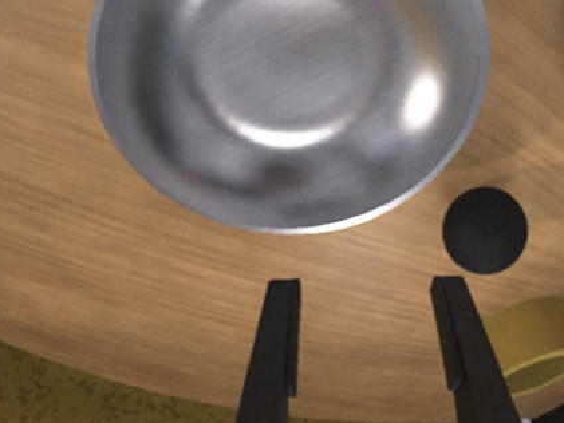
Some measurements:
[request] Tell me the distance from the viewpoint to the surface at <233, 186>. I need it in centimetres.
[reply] About 15.9 centimetres.
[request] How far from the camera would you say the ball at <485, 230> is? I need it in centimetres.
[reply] That's 15.1 centimetres.
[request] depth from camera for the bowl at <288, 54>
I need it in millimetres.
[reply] Somewhere near 134 millimetres.
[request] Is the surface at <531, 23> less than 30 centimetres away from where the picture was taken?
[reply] Yep.
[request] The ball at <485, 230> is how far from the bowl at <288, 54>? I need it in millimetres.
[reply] Around 108 millimetres, point to point.
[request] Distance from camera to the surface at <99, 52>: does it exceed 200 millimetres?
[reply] Nope.
